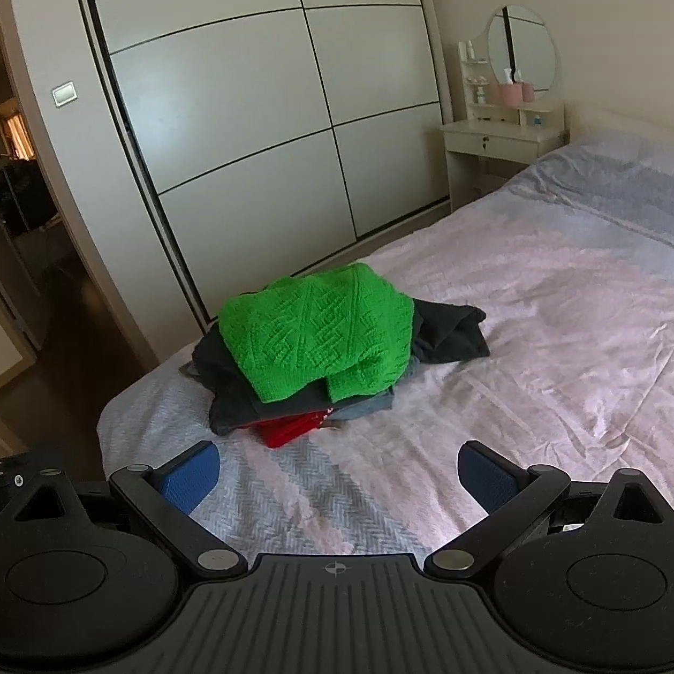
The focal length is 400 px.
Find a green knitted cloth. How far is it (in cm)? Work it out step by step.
Location: (343, 324)
Edges: (233, 356), (412, 319)
Size in pixels = √((412 − 233)² + (356 − 319)²) = 183 px
True size ≈ 28.0 cm
Depth = focal length × true size ÷ size in pixels = 400 × 28.0 ÷ 183 = 61.2 cm
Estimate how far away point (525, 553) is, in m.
0.057
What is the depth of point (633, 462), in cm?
43.3
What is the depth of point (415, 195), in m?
2.179
